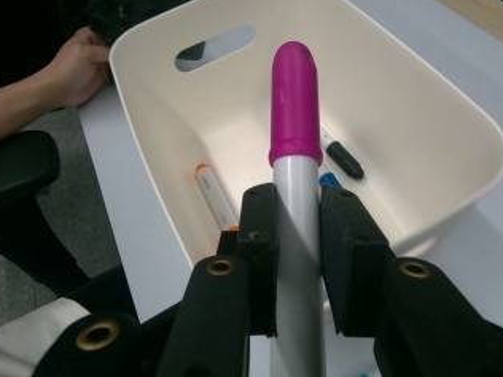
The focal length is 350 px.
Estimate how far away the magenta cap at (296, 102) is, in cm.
13.7
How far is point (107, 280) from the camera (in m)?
0.460
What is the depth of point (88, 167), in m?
1.326
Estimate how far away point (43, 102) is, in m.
0.410
